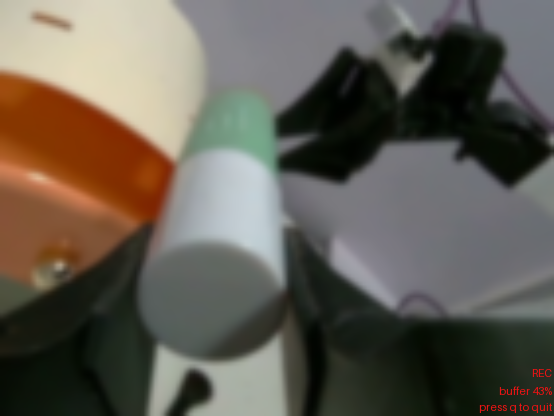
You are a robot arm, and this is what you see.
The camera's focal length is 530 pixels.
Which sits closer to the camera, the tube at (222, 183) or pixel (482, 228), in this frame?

The tube at (222, 183)

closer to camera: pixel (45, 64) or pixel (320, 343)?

Pixel (320, 343)

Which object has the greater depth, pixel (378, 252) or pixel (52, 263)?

Pixel (378, 252)

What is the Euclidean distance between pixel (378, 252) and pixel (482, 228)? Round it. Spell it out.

Seven inches

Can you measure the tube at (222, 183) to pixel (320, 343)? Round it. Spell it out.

Two inches

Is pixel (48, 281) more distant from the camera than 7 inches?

Yes

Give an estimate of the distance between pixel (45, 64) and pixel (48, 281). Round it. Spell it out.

Four inches

